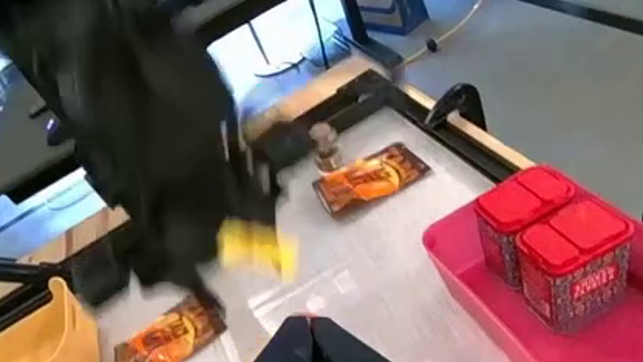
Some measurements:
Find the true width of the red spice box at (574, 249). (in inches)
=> The real-world width of the red spice box at (574, 249) is close to 3.5 in.
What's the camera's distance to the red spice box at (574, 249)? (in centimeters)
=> The distance between the lens and the red spice box at (574, 249) is 34.4 cm.
